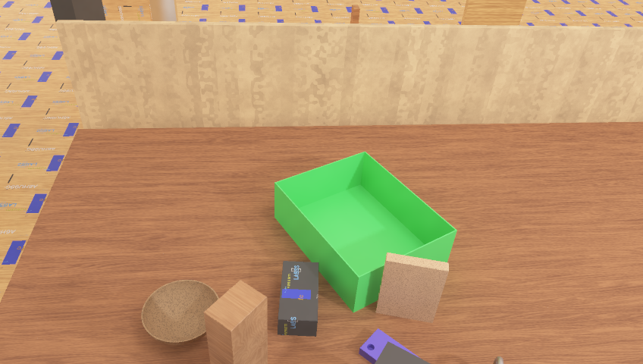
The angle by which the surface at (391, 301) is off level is 90 degrees.
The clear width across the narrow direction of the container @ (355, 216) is 9 inches.
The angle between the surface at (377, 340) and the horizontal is 0 degrees.
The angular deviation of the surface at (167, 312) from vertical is 53 degrees.
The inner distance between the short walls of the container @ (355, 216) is 11 inches.
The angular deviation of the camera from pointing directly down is 51 degrees.
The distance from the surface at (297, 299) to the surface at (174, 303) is 9 inches.
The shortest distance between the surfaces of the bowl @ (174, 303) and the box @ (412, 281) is 11 inches.
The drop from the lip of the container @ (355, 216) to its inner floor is 4 inches.
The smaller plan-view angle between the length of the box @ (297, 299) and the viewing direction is 2 degrees.
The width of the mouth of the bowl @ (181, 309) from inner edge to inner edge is 5 inches.
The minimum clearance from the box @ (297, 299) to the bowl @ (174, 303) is 4 inches.
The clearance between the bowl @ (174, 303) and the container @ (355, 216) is 8 inches.
